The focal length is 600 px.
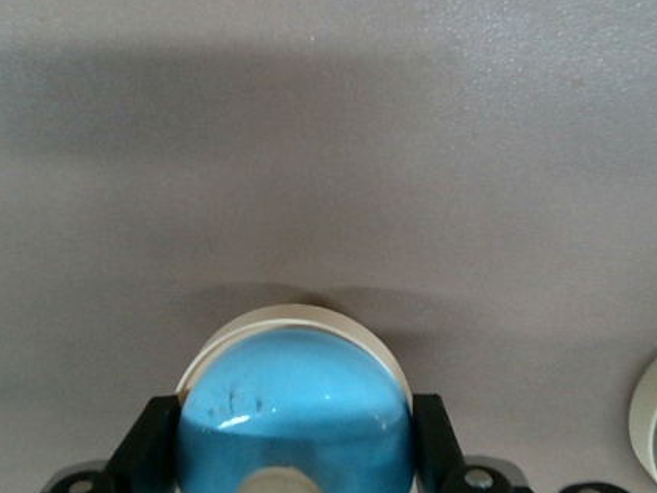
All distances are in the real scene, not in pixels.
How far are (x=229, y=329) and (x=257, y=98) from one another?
0.06 metres

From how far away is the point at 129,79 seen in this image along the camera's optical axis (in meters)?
0.17

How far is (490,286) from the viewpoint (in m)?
0.18

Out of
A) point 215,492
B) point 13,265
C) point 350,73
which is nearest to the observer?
point 215,492

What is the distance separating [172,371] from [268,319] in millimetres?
56

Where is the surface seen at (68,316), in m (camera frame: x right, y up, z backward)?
(-0.080, -0.021, -0.187)

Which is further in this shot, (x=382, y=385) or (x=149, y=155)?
(x=149, y=155)

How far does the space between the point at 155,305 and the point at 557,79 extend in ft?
0.44

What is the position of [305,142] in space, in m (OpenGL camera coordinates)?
(-0.007, 0.029, -0.168)

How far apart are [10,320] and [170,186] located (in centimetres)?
6.9

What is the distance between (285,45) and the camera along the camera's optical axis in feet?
0.53

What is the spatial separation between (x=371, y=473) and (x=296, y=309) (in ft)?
0.15

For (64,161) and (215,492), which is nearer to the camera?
(215,492)

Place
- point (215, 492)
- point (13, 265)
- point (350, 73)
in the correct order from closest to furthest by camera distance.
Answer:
point (215, 492), point (350, 73), point (13, 265)

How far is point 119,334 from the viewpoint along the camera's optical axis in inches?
7.39

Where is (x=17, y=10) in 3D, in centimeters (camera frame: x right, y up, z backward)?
(-8.6, 6.6, -16.1)

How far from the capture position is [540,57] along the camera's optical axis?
6.25 inches

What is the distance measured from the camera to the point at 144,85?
0.17m

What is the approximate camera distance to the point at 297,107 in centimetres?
16.6

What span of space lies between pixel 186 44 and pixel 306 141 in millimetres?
43

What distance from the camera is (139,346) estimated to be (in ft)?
0.62

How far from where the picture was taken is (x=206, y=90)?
16.5 centimetres
